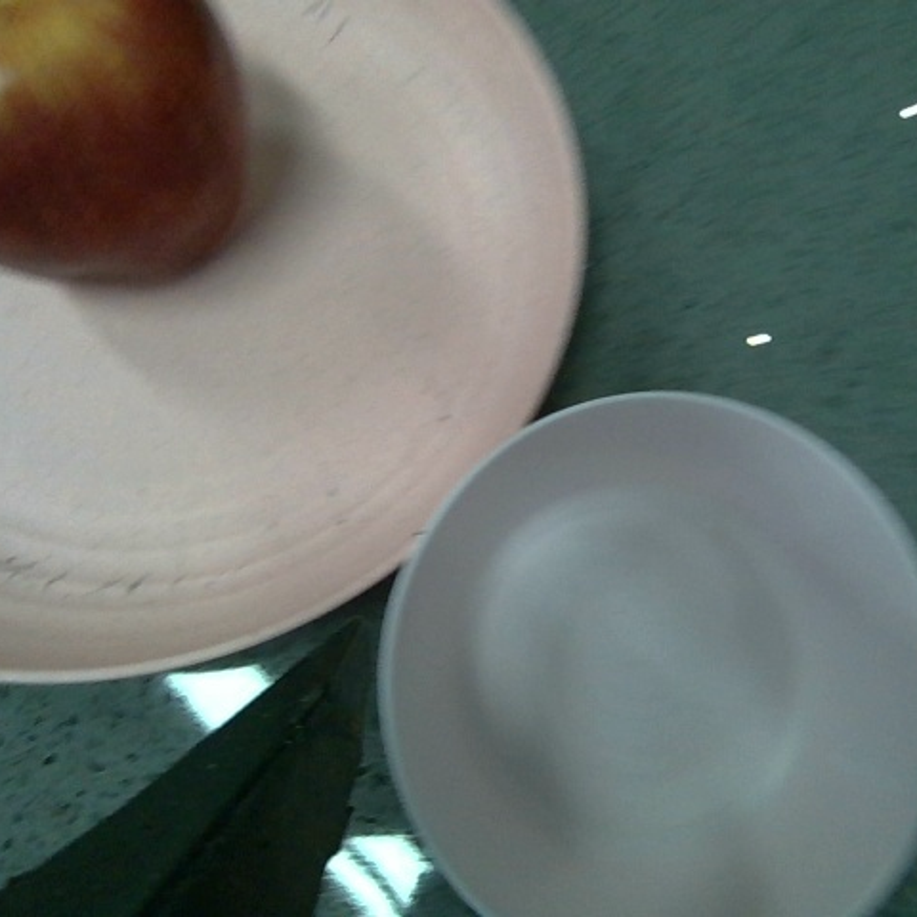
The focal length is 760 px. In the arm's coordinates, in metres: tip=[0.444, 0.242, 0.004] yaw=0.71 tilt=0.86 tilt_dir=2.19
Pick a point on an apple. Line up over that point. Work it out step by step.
Apple: pixel (102, 106)
Where the gripper would land: (556, 682)
Gap right in the image ≈ -0.103 m
Gap up in the image ≈ 0.107 m
Image right, in the arm's axes = (cos(yaw), sin(yaw)) = (cos(0.71), sin(0.71)) = (0.758, 0.652)
Image up, in the arm's axes = (-sin(yaw), cos(yaw)) = (-0.652, 0.758)
Move = gap right * image right + gap up * image up = -0.103 * (0.758, 0.652) + 0.107 * (-0.652, 0.758) = (-0.148, 0.014) m
New position = tip + move = (0.444, 0.242) + (-0.148, 0.014) = (0.296, 0.256) m
Distance to move = sqrt((-0.148)^2 + 0.014^2) = 0.149 m
Lined up before moving (within 0.02 m)? 0.149 >= 0.02, so no
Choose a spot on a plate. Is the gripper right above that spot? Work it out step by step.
Plate: pixel (203, 457)
Where the gripper would land: (556, 682)
Gap right in the image ≈ -0.096 m
Gap up in the image ≈ 0.055 m
Image right, in the arm's axes = (cos(yaw), sin(yaw)) = (cos(0.71), sin(0.71)) = (0.758, 0.652)
Image up, in the arm's axes = (-sin(yaw), cos(yaw)) = (-0.652, 0.758)
Move = gap right * image right + gap up * image up = -0.096 * (0.758, 0.652) + 0.055 * (-0.652, 0.758) = (-0.109, -0.021) m
New position = tip + move = (0.444, 0.242) + (-0.109, -0.021) = (0.335, 0.221) m
Distance to move = sqrt((-0.109)^2 + (-0.021)^2) = 0.111 m
Lined up (within 0.02 m)? 0.111 >= 0.02, so no
